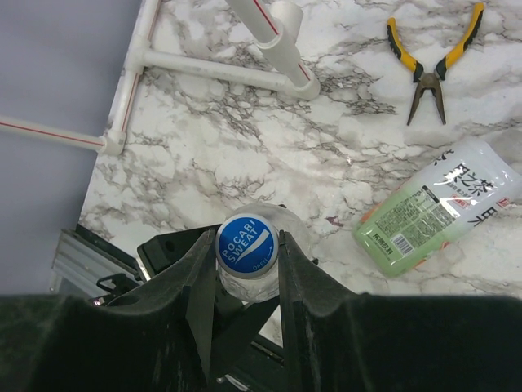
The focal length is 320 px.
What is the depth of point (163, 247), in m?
0.207
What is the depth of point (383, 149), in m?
0.439
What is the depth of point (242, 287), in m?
0.164
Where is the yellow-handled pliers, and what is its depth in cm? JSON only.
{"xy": [426, 81], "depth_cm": 41.0}
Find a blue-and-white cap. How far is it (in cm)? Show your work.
Pixel: (247, 244)
Edges: (246, 213), (246, 278)
Apparent size = 278 - 213 = 65 px
Actual size ~ 2.9 cm
Depth = focal length * actual size / apparent size = 320 * 2.9 / 65 = 14.3 cm
